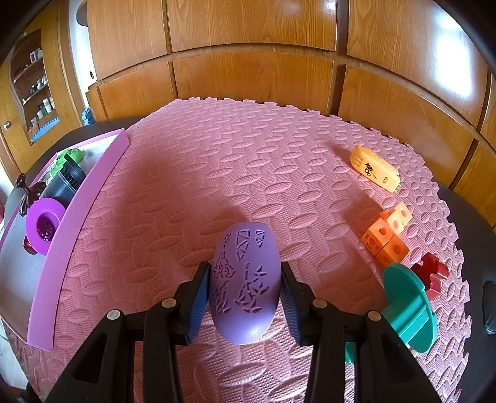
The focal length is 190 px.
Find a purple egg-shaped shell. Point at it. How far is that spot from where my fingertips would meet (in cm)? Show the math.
Where the fingertips would meet: at (245, 268), depth ≈ 12.9 cm
Purple egg-shaped shell: at (245, 274), depth ≈ 9.6 cm
Forward = object depth − fingertip depth = 9.6 − 12.9 = -3.3 cm
Right of the fingertips ≈ 0.0 cm
Down from the fingertips ≈ -0.6 cm
Distance = √(forward² + right² + down²) = √((-3.3)² + 0.0² + (-0.6)²) = 3.4 cm
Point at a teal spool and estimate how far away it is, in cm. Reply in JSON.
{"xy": [400, 281], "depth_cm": 8.9}
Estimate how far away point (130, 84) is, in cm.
39.8
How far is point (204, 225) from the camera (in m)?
0.153
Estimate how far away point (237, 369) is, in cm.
8.6
